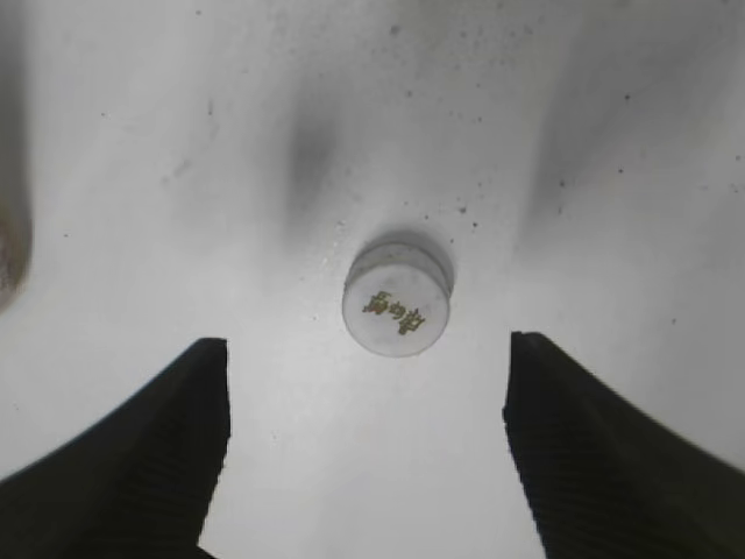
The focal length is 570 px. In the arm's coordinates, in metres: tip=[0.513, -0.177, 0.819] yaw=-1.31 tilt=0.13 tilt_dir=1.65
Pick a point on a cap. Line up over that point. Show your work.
Cap: pixel (397, 305)
Going straight down, the gripper lands at: (382, 310)
Gap right in the picture ≈ 0.004 m
Gap up in the picture ≈ 0.002 m
Picture right, in the arm's axes = (cos(yaw), sin(yaw)) = (cos(-1.31), sin(-1.31)) = (0.258, -0.966)
Picture up, in the arm's axes = (-sin(yaw), cos(yaw)) = (0.966, 0.258)
Move = gap right * picture right + gap up * picture up = 0.004 * (0.258, -0.966) + 0.002 * (0.966, 0.258) = (0.003, -0.003) m
Target = tip + move = (0.513, -0.177) + (0.003, -0.003) = (0.516, -0.180) m
Length of the move = sqrt(0.003^2 + (-0.003)^2) = 0.004 m
Lined up before moving (within 0.02 m)? 0.004 < 0.02, so yes
